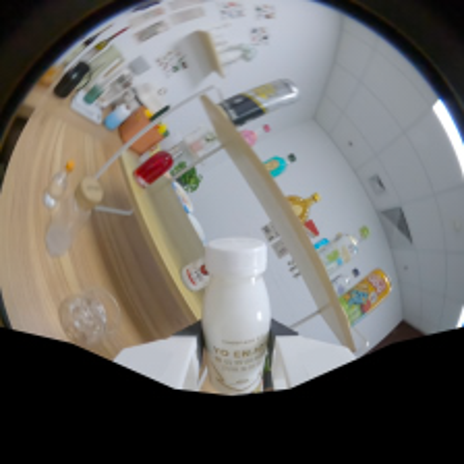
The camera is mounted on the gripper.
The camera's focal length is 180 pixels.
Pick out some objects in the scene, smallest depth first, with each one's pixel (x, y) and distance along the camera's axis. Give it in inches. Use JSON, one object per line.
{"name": "colorful snack can", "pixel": [365, 295], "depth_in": 7.5}
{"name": "clear bottle green cap", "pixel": [363, 233], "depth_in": 8.3}
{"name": "wooden shelf", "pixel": [274, 201], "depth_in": 8.8}
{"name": "black and silver bottle", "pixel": [255, 102], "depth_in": 8.8}
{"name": "red bottle", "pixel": [160, 162], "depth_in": 9.8}
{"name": "wooden shelf", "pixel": [166, 230], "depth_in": 11.0}
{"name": "teal bottle", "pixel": [276, 166], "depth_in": 13.0}
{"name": "orange bottle", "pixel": [135, 123], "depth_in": 22.7}
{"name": "green plant", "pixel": [189, 181], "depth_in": 55.7}

